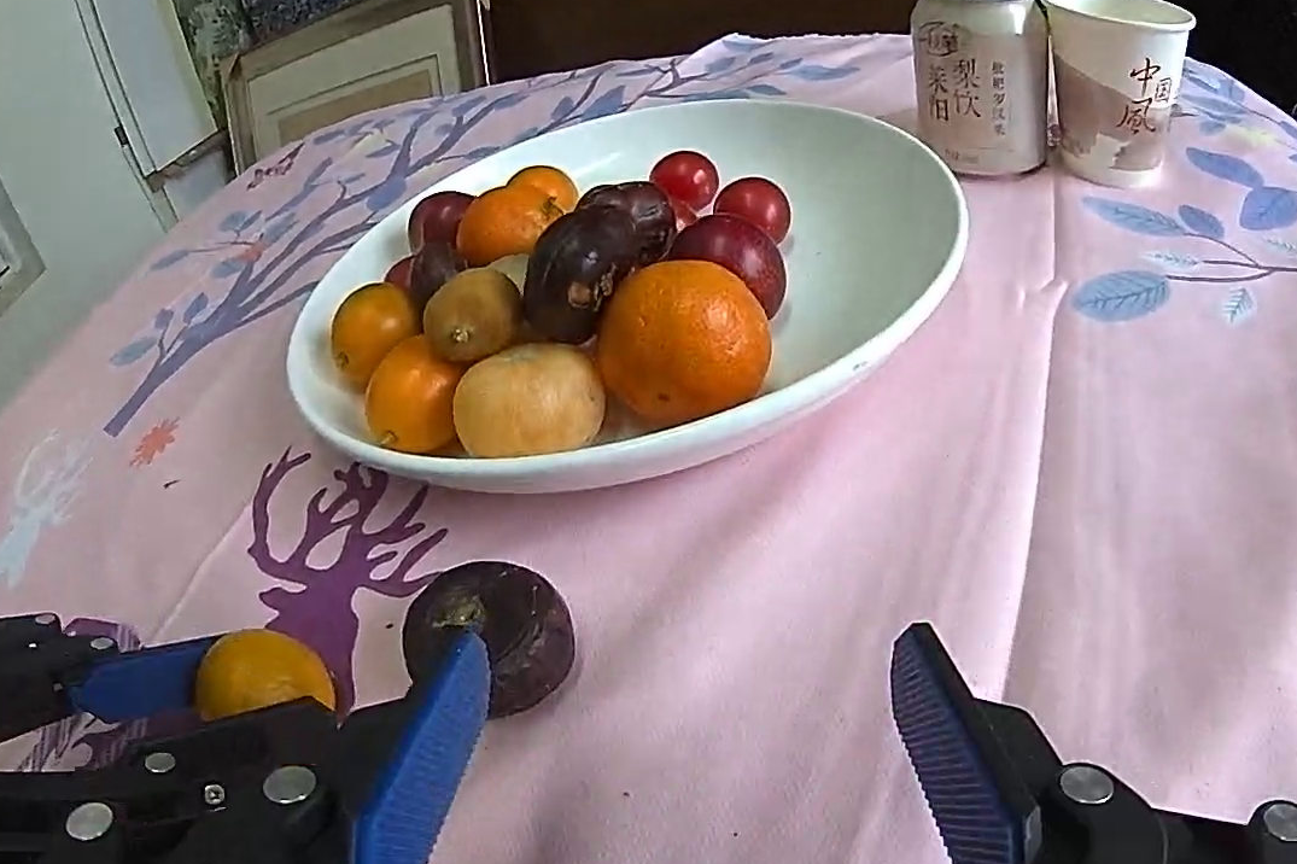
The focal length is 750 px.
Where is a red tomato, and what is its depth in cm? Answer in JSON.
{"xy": [764, 199], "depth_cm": 26.4}
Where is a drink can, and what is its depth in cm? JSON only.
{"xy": [979, 30], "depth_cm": 26.3}
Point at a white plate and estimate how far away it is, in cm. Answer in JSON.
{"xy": [878, 237], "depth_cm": 26.1}
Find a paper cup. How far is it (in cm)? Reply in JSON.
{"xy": [1113, 41], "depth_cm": 23.6}
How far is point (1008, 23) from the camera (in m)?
0.259
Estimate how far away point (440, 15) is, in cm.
102.3
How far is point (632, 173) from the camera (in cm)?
34.6
